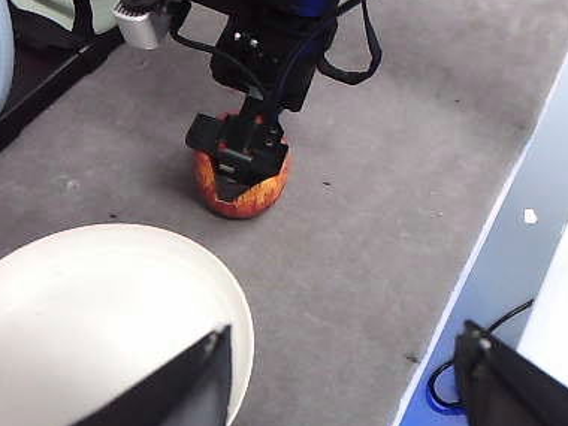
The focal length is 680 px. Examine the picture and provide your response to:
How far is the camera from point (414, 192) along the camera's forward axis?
0.538 metres

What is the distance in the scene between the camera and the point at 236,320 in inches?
18.02

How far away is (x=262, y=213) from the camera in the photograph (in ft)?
1.731

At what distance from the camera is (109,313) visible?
1.556 feet

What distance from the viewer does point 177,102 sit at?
59.8 cm

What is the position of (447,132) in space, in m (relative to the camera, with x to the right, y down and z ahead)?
(0.141, -0.070, 0.576)

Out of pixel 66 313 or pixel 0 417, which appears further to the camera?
pixel 66 313

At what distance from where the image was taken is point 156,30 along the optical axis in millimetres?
389

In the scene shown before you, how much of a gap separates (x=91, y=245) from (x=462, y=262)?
267mm

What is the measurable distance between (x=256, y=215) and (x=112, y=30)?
0.233 m

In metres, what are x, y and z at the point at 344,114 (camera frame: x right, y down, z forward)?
(0.053, -0.086, 0.589)

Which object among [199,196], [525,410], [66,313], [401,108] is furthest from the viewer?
[401,108]

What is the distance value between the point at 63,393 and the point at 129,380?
40 millimetres

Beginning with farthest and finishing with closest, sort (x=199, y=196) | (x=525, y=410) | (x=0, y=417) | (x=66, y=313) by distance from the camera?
(x=199, y=196) → (x=66, y=313) → (x=0, y=417) → (x=525, y=410)

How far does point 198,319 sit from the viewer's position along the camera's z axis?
46.6 cm

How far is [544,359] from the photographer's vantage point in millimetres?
446

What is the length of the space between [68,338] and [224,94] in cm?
24.9

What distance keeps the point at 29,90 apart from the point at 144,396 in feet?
1.727

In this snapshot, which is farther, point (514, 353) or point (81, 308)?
point (81, 308)

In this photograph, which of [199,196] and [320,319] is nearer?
[320,319]

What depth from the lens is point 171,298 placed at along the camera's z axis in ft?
1.559

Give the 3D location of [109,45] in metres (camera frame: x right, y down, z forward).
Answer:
(-0.155, -0.151, 0.628)

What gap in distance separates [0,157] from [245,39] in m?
0.265
